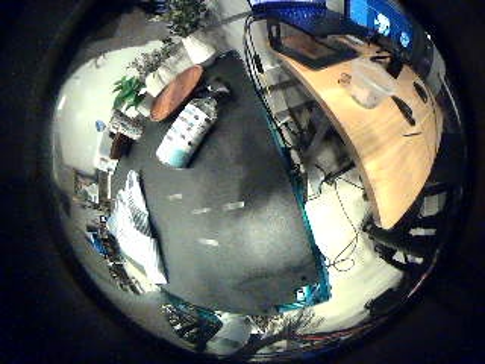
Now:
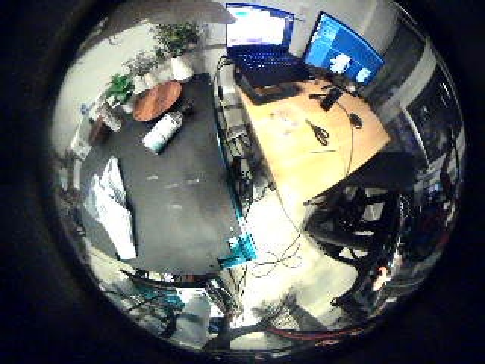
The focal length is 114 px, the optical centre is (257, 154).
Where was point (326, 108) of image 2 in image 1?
[394, 75]
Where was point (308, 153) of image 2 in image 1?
[402, 139]
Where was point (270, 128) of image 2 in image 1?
[345, 100]
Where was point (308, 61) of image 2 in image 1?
[353, 18]
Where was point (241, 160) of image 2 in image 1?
[290, 150]
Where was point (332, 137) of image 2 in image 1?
[413, 113]
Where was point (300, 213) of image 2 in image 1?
[360, 211]
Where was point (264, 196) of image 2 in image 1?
[322, 193]
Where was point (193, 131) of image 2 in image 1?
[226, 119]
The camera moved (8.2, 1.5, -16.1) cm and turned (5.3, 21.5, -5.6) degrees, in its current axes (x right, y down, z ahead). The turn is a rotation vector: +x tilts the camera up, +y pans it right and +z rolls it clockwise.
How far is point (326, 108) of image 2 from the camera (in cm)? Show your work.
Same point in image 1: (394, 75)
Lens distortion: too large to triangulate
Depth by eye ~ 54.2 cm
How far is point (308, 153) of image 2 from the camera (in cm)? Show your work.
Same point in image 1: (402, 139)
Lens distortion: too large to triangulate
Depth by eye ~ 42.1 cm
